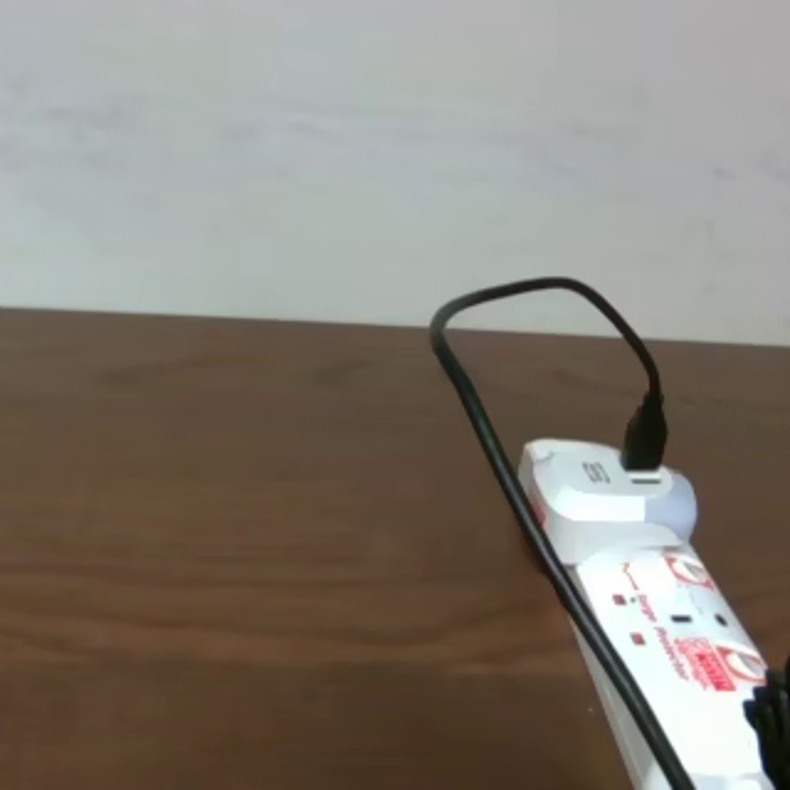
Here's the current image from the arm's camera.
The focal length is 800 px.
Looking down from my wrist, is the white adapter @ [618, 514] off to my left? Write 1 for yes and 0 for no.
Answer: 0
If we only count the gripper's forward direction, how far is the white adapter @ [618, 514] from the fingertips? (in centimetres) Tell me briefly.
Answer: 23.0 centimetres ahead.
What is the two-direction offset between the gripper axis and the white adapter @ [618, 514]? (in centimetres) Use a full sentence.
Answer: It's 11.4 centimetres right and 10.1 centimetres down in the gripper's frame.
